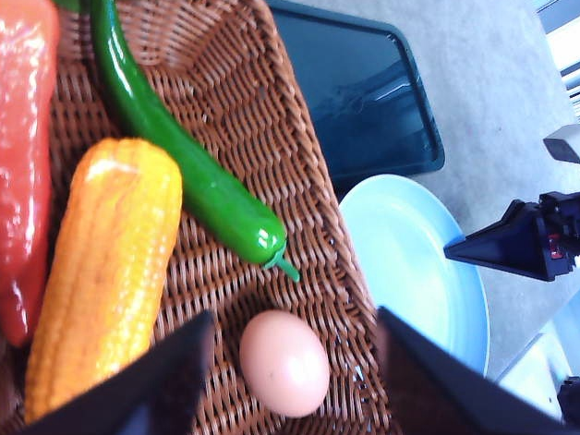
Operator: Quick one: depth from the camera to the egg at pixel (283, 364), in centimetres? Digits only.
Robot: 21.0
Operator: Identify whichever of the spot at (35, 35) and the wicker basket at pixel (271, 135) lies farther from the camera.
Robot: wicker basket at pixel (271, 135)
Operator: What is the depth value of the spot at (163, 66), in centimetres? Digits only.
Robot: 26.4
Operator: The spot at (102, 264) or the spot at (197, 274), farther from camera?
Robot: spot at (197, 274)
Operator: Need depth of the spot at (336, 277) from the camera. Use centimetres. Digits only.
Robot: 24.2
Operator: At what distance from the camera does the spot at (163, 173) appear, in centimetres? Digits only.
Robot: 18.9
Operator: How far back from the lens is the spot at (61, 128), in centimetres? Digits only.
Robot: 21.4
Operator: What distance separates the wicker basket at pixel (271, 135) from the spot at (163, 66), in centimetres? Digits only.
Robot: 8.2
